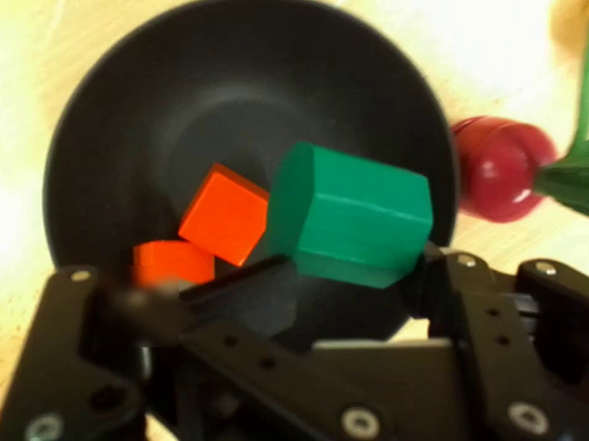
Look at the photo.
Which is at a greater distance from the camera, the spot at (165,168) or the spot at (123,414)?
(A) the spot at (123,414)
(B) the spot at (165,168)
B
